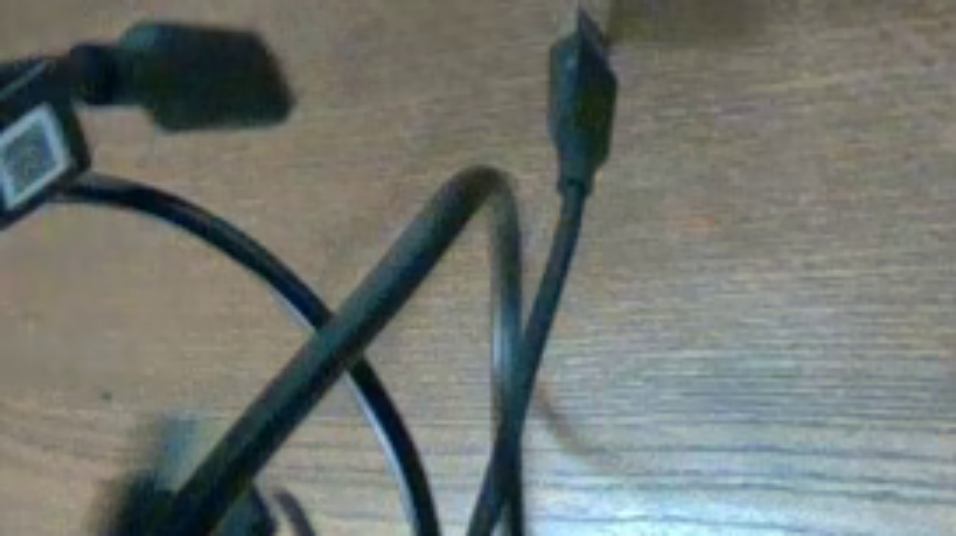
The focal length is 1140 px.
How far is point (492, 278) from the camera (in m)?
0.27
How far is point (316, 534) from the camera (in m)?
0.34
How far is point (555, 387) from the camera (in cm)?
26.9
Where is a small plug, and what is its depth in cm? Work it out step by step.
Pixel: (583, 82)
Endpoints: (583, 12), (583, 190)
Size in pixels = 190 - 12 = 178 px
True size ≈ 3.7 cm
Depth = focal length · true size / size in pixels = 1140 · 3.7 / 178 = 23.7 cm
